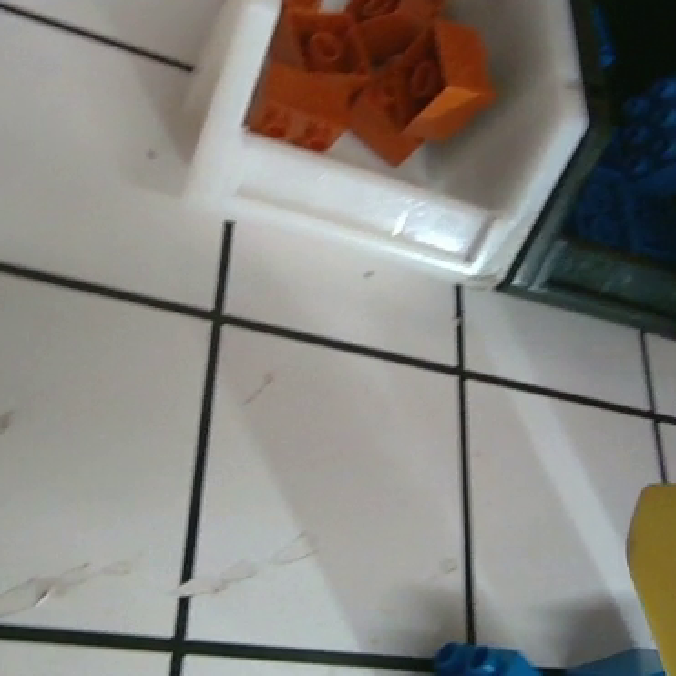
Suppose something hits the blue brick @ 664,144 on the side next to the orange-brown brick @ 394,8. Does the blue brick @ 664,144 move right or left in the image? right
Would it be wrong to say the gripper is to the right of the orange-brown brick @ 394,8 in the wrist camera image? yes
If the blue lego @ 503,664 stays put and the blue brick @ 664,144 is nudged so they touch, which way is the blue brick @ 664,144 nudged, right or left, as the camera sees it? left
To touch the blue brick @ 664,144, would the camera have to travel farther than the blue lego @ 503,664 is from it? yes
